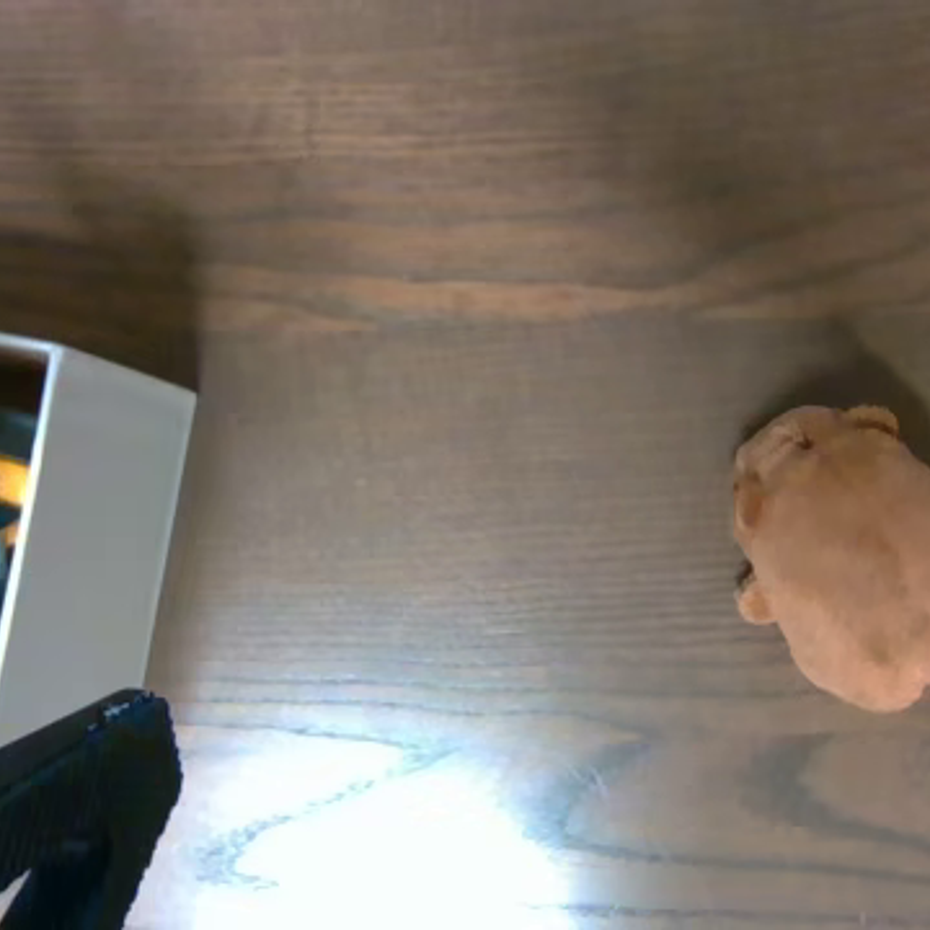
Question: Horizontally speaking, is the brown plush toy @ (864, 538) right of the tool tip?
1: Yes 2: No
Answer: 1

Question: does the box @ (112, 435) fall within 21 inches of gripper tips
1: Yes 2: No
Answer: 1

Question: How far does the arm still need to advance before the fingertips are even with the brown plush toy @ (864, 538)?
1: 1.2 inches 2: 2.2 inches 3: 3.9 inches 4: 6.9 inches
Answer: 4

